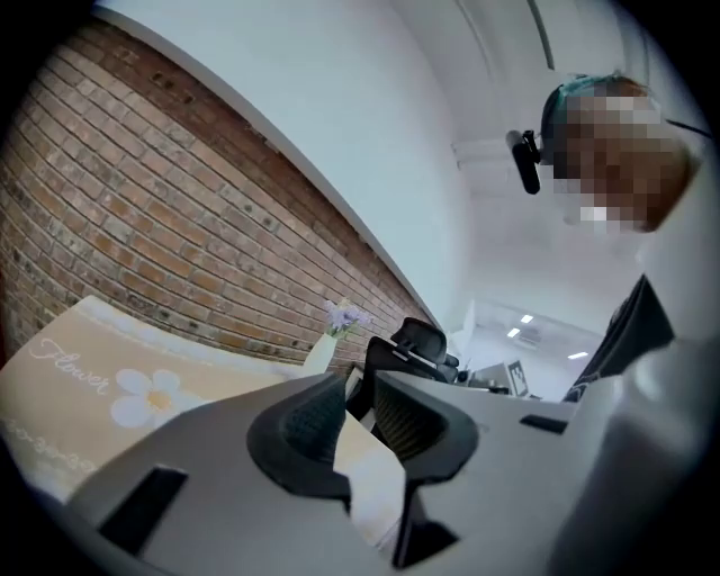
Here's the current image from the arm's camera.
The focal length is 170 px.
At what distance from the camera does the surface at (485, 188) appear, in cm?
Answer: I'd estimate 169.3 centimeters.
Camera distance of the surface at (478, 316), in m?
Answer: Around 5.299 meters.
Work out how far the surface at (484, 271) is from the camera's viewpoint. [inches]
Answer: Roughly 94.2 inches.
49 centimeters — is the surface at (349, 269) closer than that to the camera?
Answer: No
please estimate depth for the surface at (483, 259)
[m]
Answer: The camera is 2.483 meters from the surface at (483, 259).
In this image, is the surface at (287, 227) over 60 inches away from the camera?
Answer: No
